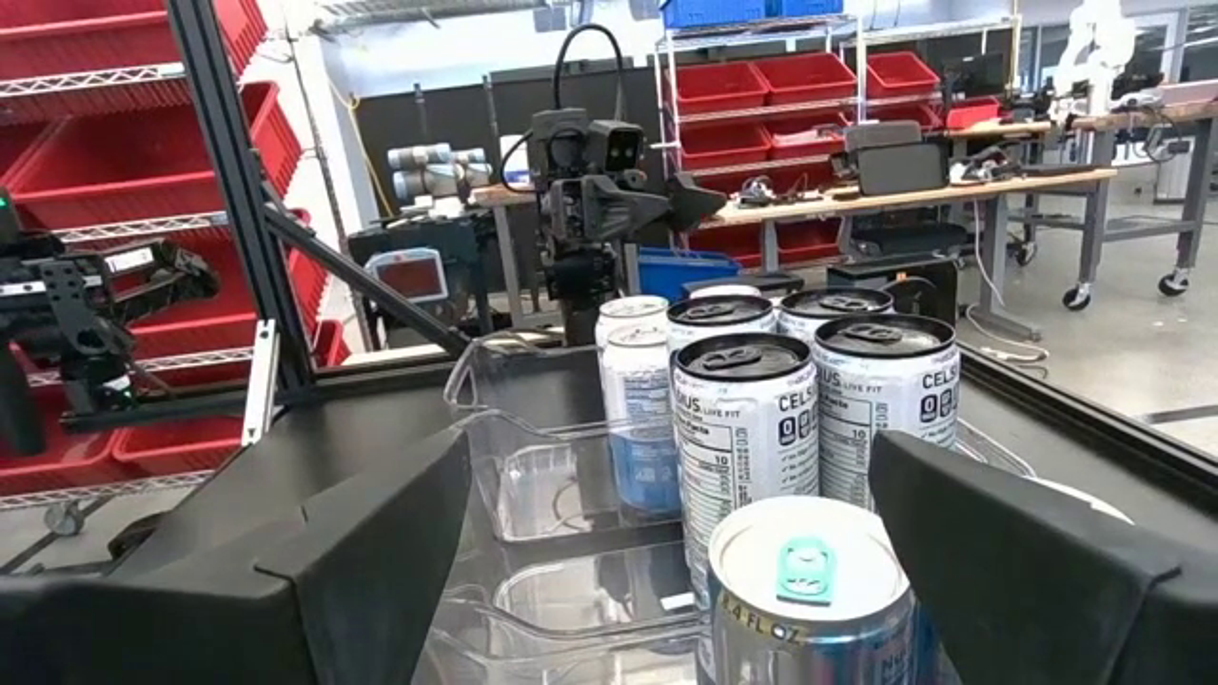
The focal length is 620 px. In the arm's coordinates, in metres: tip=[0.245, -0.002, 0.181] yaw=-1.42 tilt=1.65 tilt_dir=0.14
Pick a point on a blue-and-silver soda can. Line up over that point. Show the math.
Blue-and-silver soda can: at (813, 598)
Going straight down, the gripper lands: below the picture
Gap right in the picture ≈ 0.032 m
Gap up in the picture ≈ 0.026 m
Picture right, in the arm's axes = (cos(yaw), sin(yaw)) = (cos(-1.42), sin(-1.42)) = (0.150, -0.989)
Picture up, in the arm's axes = (-sin(yaw), cos(yaw)) = (0.989, 0.150)
Move = gap right × picture right + gap up × picture up = 0.032 × (0.150, -0.989) + 0.026 × (0.989, 0.150) = (0.031, -0.028) m
Target = tip + move = (0.245, -0.002) + (0.031, -0.028) = (0.276, -0.030) m
Distance to move = √(0.031² + (-0.028)²) = 0.042 m
Lined up before the move (within 0.02 m)? 0.042 ≥ 0.02, so no
